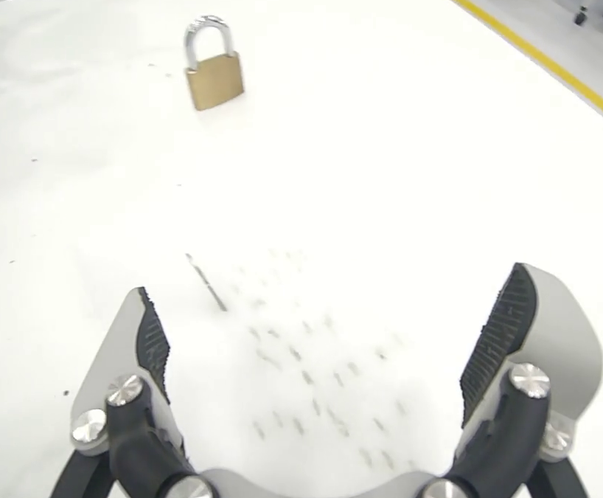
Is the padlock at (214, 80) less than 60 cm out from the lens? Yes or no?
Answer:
yes
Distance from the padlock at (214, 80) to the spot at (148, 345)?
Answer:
24.3 cm
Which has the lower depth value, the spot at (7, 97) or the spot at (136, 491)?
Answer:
the spot at (136, 491)
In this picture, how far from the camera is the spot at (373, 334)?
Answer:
18.8 cm
